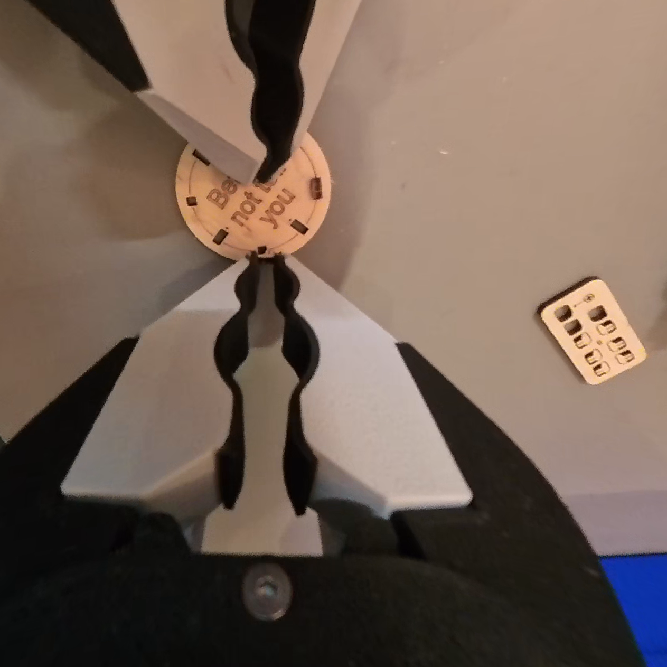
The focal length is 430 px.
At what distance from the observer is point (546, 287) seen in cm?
18.2

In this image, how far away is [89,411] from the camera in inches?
2.86

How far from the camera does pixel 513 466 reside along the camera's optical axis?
0.250 ft

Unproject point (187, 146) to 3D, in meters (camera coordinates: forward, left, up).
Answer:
(0.129, 0.049, 0.062)

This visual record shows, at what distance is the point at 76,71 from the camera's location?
0.112m

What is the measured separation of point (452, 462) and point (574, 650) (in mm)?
25

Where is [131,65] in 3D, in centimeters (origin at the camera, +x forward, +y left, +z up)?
(6.3, 3.4, 4.5)

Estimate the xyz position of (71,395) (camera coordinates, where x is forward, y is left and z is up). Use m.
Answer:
(0.075, 0.050, -0.011)

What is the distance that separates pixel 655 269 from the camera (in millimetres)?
183

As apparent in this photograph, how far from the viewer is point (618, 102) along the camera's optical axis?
142mm

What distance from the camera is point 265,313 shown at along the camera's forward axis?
0.569 ft

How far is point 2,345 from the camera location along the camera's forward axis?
6.53 inches

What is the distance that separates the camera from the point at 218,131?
89 millimetres

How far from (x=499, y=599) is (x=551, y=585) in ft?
0.034
